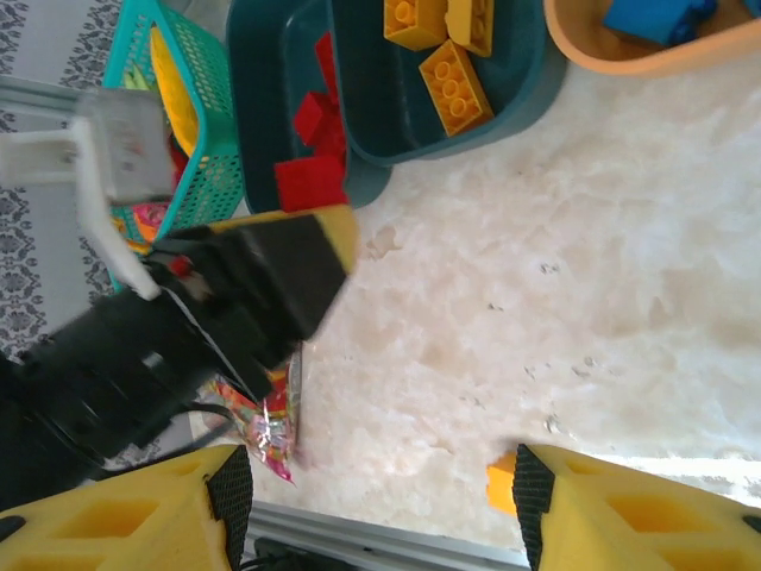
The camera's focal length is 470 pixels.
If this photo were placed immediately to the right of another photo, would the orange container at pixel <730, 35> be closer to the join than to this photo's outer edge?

no

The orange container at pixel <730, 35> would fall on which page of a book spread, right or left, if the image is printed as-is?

right

